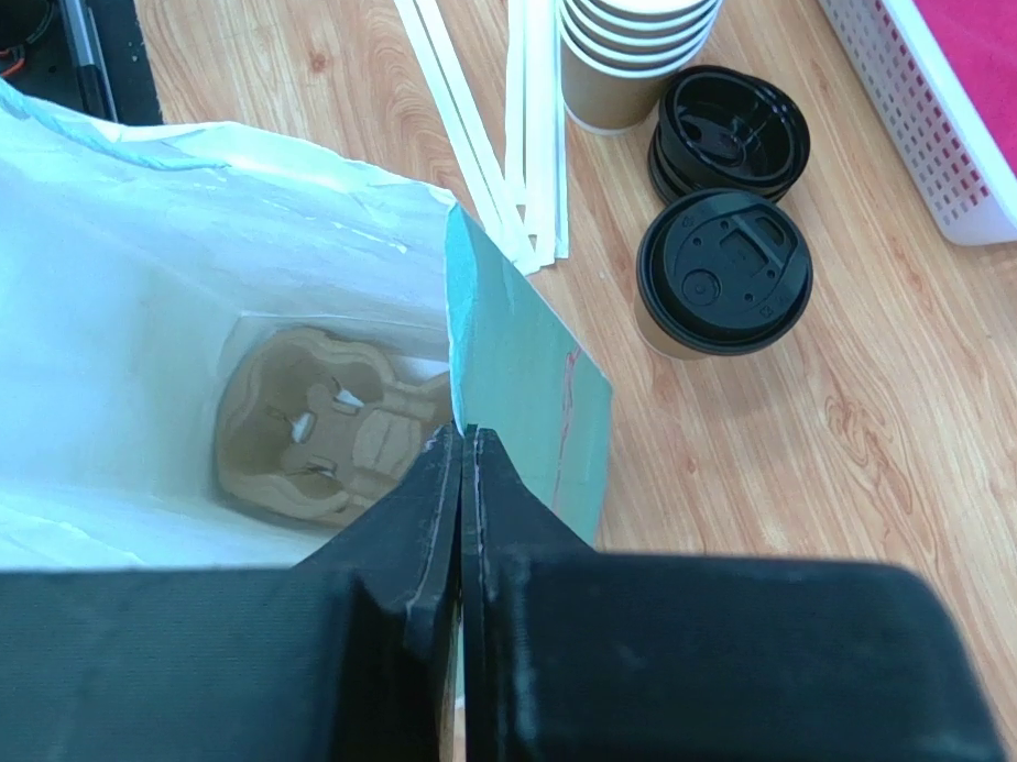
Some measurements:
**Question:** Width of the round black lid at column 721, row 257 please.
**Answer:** 8.4 centimetres

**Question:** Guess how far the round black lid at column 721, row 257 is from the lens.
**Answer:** 35.7 centimetres

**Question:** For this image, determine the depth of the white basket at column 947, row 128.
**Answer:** 39.6 centimetres

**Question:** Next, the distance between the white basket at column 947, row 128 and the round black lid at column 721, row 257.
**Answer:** 16.8 centimetres

